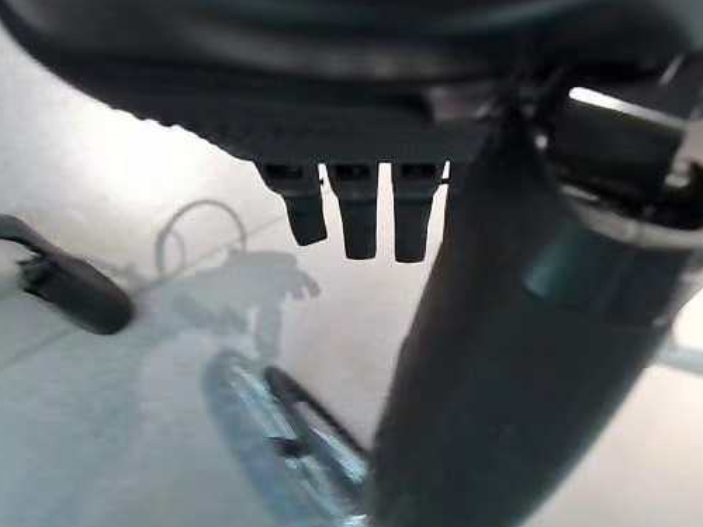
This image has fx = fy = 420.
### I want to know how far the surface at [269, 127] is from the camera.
about 7 cm

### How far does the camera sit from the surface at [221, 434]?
about 58 cm

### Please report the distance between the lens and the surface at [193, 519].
about 58 cm

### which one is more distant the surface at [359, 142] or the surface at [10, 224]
the surface at [10, 224]

